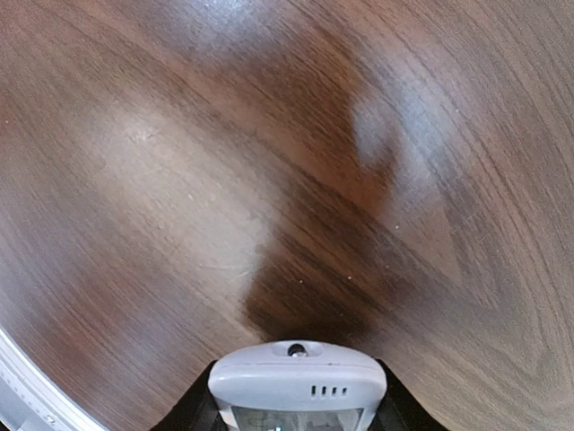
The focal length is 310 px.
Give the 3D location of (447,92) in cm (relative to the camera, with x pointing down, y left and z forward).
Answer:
(-3.4, -4.4, 7.3)

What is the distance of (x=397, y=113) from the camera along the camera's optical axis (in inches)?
3.05

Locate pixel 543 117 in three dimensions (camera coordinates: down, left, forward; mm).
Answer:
(-30, -79, 69)

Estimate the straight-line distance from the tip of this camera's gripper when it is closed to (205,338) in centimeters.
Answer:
4.3

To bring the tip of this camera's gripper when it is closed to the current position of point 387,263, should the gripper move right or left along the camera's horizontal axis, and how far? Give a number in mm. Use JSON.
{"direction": "right", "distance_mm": 28}

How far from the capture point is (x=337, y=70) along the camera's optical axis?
76mm

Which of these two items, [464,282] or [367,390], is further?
[464,282]

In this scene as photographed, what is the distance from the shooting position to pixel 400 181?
83 millimetres

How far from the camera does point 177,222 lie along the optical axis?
98 millimetres

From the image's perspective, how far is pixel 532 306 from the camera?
0.09 meters

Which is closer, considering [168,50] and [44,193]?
[168,50]

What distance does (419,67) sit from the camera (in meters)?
0.07

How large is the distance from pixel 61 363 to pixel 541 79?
287mm

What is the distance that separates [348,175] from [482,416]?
0.15m

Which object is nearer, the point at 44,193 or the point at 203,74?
the point at 203,74

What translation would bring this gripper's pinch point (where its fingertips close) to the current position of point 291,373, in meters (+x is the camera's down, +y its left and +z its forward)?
(-0.018, 0.002, -0.029)

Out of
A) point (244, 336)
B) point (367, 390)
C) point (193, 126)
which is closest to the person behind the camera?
point (367, 390)

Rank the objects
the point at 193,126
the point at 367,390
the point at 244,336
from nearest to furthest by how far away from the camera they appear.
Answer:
1. the point at 367,390
2. the point at 193,126
3. the point at 244,336

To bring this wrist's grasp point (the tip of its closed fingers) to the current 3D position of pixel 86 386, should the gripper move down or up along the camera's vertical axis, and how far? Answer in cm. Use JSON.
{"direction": "down", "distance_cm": 6.3}

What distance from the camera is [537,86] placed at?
0.218 feet

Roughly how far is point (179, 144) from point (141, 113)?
0.059ft

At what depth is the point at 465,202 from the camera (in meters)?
0.08

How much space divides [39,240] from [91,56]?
93 millimetres

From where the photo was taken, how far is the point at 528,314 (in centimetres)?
9.1

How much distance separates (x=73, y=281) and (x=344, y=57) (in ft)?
0.48

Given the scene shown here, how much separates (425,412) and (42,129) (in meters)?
0.17

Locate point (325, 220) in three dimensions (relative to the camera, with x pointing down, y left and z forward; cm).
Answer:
(0.2, -1.0, 9.0)
